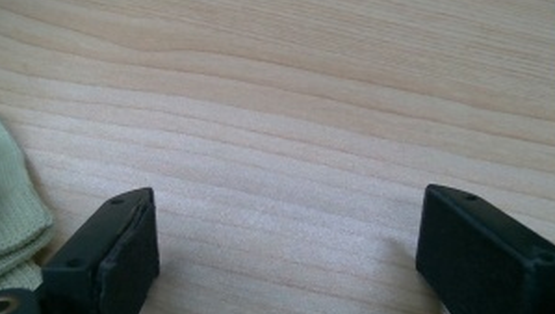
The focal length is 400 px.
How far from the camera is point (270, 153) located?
0.417 feet

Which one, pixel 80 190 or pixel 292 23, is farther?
pixel 292 23

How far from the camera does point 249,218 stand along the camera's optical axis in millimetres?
115

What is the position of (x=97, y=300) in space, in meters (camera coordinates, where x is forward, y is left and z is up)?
(0.060, 0.028, -0.022)

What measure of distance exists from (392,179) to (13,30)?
0.151 meters

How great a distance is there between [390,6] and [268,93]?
0.224ft

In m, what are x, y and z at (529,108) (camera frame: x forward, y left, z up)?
(0.142, -0.085, 0.016)

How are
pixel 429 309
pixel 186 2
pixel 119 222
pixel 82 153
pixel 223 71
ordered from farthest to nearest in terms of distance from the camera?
pixel 186 2
pixel 223 71
pixel 82 153
pixel 429 309
pixel 119 222

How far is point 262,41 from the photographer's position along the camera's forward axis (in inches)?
6.10

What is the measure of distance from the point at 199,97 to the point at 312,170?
47 millimetres

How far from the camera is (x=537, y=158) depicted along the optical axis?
131 mm

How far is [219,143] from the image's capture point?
0.128 m

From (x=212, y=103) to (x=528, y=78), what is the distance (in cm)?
11.2

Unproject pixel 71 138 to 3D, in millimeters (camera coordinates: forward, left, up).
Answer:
(127, 67, 6)

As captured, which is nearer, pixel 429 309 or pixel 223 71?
pixel 429 309

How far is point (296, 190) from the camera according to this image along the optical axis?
4.75 inches

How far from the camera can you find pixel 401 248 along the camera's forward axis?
4.41 inches

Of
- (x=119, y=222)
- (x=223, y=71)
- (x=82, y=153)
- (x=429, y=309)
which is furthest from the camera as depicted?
(x=223, y=71)

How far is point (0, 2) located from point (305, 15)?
0.406 ft

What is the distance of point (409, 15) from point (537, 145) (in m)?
0.069

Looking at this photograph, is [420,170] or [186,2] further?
[186,2]

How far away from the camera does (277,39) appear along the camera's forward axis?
156mm

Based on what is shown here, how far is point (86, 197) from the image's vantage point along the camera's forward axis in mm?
115
